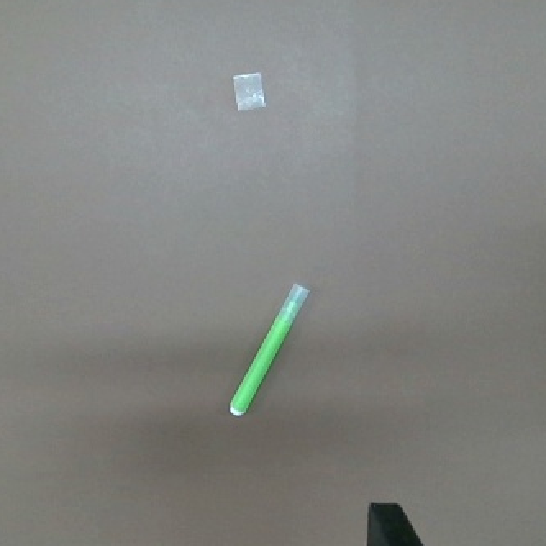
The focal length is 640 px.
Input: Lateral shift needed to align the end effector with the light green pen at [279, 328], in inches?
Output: right 2.4 inches
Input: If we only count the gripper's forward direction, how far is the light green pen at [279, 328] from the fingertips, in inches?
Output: 15.7 inches
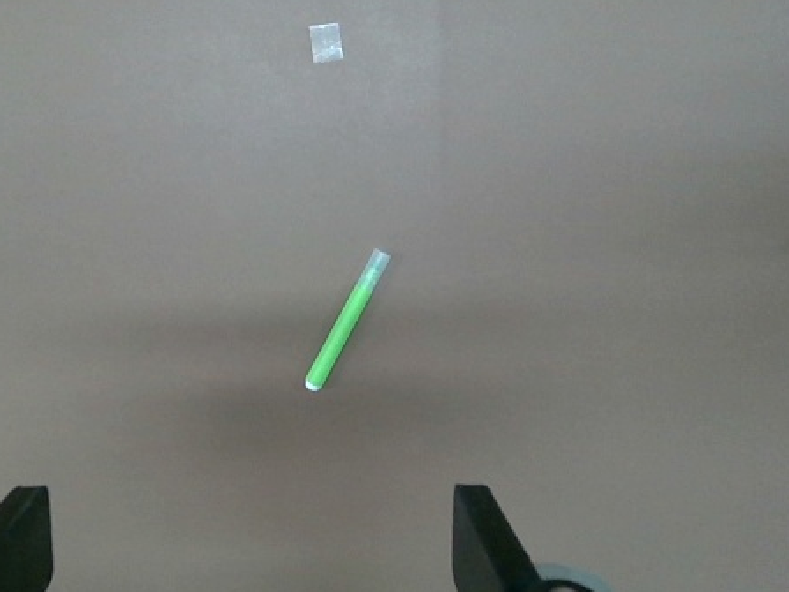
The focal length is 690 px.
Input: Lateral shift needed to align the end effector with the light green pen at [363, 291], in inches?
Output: right 2.6 inches
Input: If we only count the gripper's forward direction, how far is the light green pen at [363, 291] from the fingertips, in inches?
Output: 15.8 inches
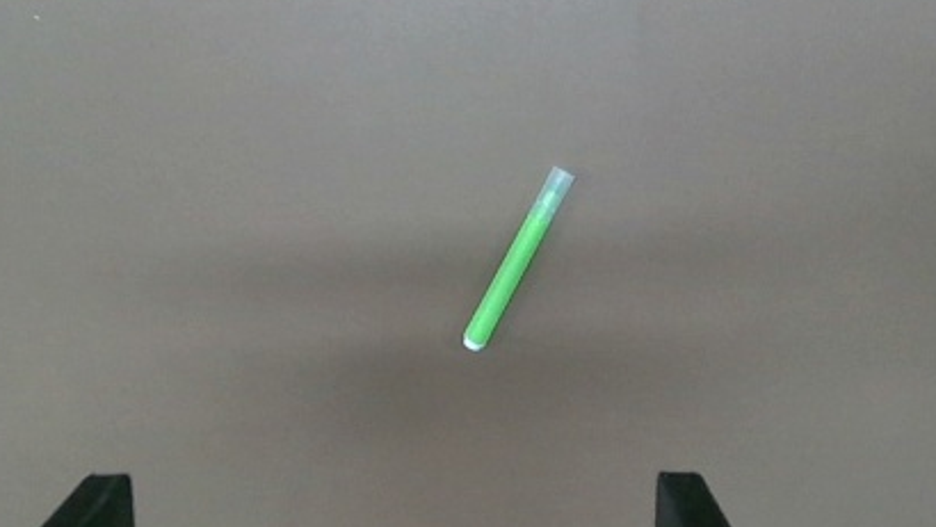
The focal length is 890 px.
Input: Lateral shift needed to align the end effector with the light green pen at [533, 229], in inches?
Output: right 2.4 inches
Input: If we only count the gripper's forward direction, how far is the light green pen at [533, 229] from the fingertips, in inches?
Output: 15.8 inches
